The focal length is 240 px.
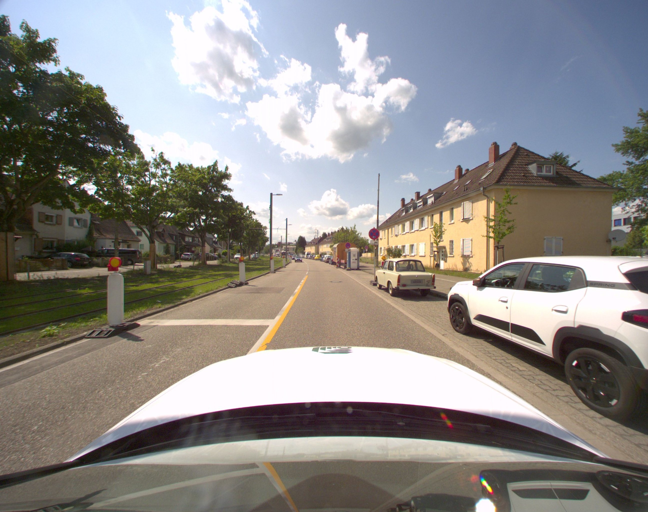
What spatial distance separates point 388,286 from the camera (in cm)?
929

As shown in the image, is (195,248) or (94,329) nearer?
(94,329)

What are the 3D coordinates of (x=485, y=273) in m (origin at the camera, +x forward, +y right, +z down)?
(4.19, 2.71, 0.33)

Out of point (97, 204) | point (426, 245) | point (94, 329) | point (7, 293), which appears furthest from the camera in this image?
point (426, 245)

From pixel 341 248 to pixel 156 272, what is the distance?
18.6 m

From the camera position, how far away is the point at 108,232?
33.8 m

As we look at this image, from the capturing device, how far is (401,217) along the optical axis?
3420 cm

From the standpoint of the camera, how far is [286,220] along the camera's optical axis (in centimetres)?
5631

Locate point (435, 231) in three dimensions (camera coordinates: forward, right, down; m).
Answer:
(20.83, 9.23, -1.97)

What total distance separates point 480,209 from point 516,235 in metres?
2.95

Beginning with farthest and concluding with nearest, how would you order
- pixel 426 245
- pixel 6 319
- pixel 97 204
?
pixel 426 245 > pixel 97 204 > pixel 6 319

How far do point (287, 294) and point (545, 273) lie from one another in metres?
8.09

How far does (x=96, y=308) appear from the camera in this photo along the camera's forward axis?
24.3 ft

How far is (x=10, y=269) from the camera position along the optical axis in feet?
58.4

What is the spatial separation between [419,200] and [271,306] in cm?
2711

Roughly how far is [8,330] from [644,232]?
15.7 metres

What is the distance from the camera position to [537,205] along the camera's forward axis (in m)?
16.8

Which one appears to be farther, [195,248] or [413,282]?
[195,248]

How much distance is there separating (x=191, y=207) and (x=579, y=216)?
36277 mm

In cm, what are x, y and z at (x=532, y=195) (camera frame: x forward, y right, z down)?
(1682, 1413, -403)

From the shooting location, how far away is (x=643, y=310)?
211 cm

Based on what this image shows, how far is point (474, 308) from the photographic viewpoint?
4.25 metres

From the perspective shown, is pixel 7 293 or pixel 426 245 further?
pixel 426 245
